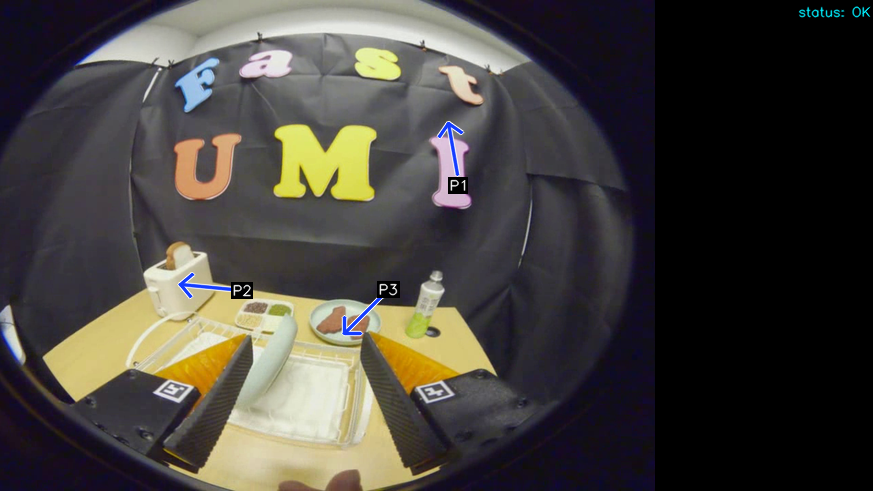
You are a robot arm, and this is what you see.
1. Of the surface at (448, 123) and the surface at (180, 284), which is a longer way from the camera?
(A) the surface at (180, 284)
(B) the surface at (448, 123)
B
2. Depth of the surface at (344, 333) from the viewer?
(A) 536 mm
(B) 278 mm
A
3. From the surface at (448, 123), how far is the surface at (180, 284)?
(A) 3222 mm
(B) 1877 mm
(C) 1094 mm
C
